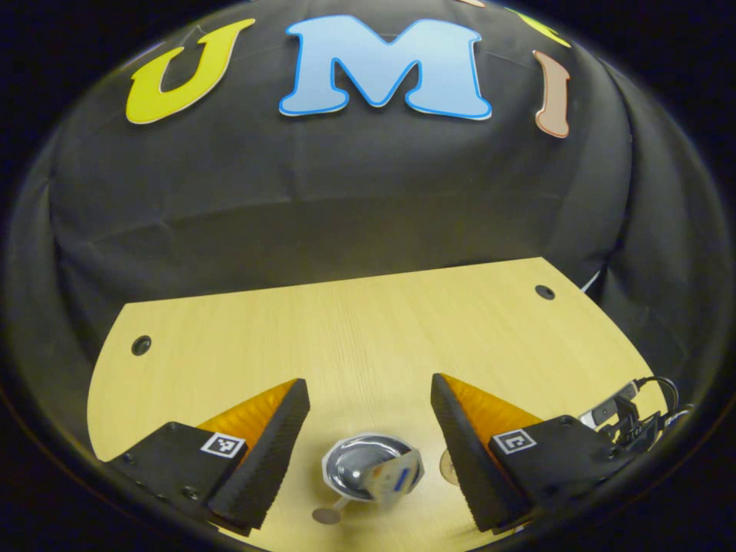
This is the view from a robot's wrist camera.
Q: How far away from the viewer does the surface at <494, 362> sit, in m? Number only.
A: 0.342
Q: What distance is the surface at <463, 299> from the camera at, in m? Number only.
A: 0.479
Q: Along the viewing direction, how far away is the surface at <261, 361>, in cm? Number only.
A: 33.6
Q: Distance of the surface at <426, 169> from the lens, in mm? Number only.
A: 391
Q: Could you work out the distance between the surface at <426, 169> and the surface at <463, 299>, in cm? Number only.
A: 30.4
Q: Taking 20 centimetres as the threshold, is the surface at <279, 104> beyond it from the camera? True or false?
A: true
